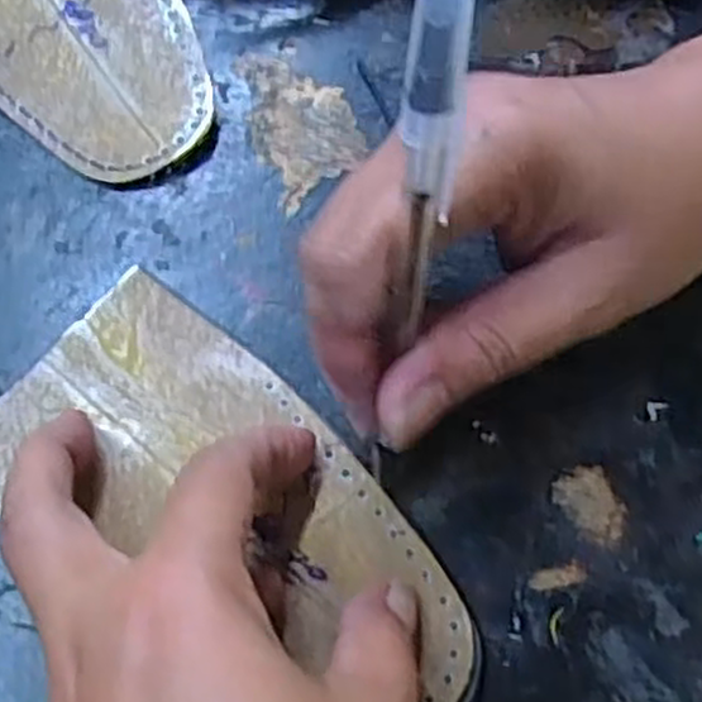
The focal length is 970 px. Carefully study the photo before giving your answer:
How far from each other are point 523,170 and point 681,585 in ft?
0.42

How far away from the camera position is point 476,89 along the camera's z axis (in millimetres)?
218

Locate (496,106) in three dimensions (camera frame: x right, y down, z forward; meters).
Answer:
(0.032, -0.054, 0.214)

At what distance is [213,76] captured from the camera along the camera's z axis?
0.33m

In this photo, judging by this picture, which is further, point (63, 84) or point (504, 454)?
point (63, 84)

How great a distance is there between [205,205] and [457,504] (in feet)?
0.41

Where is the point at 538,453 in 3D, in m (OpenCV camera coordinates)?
(0.053, 0.029, 0.282)

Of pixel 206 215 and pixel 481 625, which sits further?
pixel 206 215

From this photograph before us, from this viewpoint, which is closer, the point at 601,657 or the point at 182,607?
the point at 182,607

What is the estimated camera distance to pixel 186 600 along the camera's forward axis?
7.35 inches

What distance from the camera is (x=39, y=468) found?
0.772ft

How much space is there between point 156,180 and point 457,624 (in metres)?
0.17

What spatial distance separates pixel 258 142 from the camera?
32.4cm

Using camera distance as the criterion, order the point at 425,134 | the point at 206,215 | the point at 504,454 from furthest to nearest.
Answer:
the point at 206,215, the point at 504,454, the point at 425,134

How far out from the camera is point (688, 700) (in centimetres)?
25.6

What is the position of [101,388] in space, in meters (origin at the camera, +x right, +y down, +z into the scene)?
(-0.073, 0.011, 0.280)

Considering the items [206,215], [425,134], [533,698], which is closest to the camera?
[425,134]

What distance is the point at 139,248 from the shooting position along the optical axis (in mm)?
305

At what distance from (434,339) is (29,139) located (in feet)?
0.57

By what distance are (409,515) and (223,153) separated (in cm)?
13.5

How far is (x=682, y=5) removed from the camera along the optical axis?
0.36 m

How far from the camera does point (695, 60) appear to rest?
256 mm

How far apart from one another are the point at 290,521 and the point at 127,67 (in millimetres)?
166
